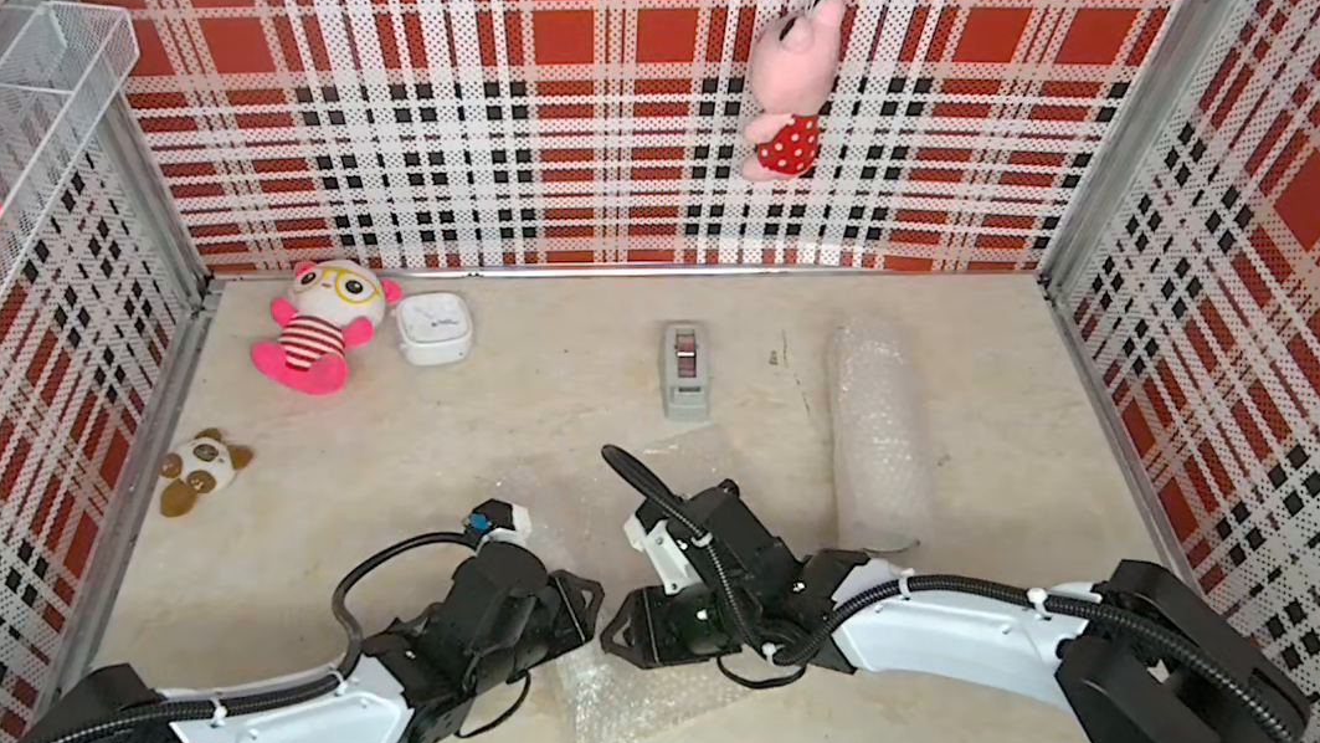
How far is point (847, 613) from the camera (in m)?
0.60
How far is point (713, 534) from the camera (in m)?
0.69
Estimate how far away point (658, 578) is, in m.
0.80
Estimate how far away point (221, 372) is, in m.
1.16
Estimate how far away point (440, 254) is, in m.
1.28
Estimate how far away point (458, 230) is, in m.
1.25
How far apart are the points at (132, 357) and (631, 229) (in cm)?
66.7
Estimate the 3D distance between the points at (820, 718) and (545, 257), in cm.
70.1
